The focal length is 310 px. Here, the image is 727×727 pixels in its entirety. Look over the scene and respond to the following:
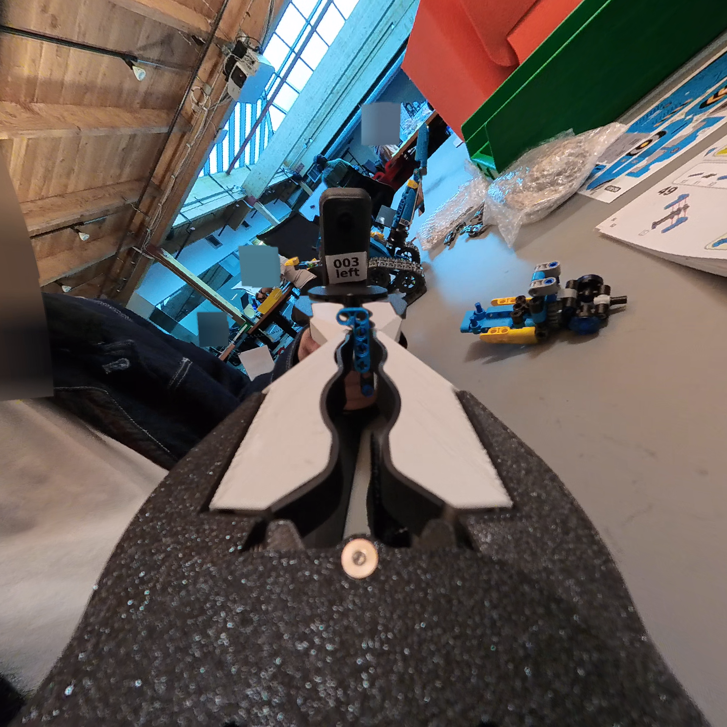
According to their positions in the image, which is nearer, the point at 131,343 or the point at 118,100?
the point at 131,343

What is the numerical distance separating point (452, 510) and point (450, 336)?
0.881 feet

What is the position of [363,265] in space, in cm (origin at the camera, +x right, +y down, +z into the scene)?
(0.0, -9.4, 29.4)

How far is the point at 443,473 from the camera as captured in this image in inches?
2.75

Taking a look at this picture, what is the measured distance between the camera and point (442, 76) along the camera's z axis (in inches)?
24.09

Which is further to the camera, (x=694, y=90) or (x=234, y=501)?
(x=694, y=90)

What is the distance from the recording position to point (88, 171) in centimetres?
368.0

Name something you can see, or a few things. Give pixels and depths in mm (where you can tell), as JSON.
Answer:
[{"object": "orange bin", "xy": [452, 51], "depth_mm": 510}, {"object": "green bin", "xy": [590, 78], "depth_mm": 334}, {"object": "tracked model", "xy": [397, 259]}]

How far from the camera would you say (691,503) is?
115mm

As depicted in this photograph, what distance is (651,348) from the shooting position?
0.530 ft

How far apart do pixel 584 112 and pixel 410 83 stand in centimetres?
592.4

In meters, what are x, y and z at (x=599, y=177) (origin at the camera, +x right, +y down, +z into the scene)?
(0.235, -0.184, 0.303)

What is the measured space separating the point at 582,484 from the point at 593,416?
0.124ft

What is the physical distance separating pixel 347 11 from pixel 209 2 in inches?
101.11

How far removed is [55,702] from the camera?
0.04 metres

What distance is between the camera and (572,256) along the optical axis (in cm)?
25.5

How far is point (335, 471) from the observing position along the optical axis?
74 mm
